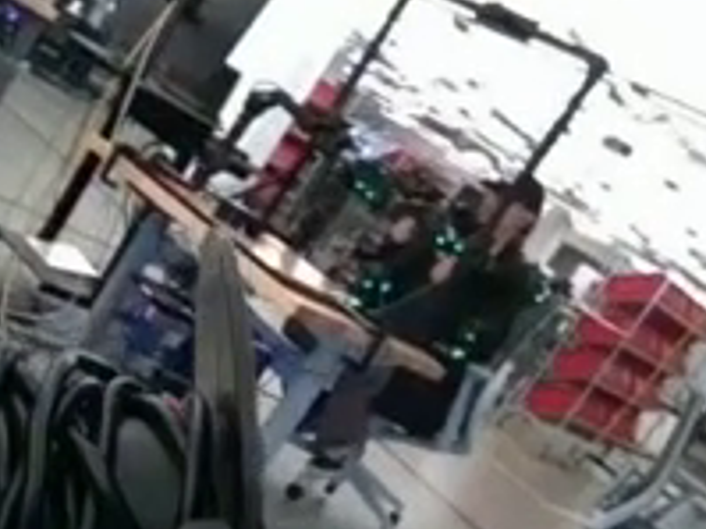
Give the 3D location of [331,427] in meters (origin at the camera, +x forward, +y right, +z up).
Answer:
(3.534, -0.076, -0.501)

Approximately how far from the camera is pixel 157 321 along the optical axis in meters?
3.569

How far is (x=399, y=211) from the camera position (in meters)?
3.700

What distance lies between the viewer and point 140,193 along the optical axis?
3564 mm

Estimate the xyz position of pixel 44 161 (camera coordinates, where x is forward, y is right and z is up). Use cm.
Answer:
(460.0, -126.6, 42.5)

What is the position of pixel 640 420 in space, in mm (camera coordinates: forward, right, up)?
(5138, 1185, -675)

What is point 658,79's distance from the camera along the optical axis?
5155mm

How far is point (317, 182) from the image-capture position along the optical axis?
372.6 centimetres

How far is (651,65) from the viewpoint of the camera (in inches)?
202.77

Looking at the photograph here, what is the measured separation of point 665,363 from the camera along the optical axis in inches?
202.60

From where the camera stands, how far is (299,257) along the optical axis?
12.096 feet

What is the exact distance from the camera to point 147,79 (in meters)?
3.819
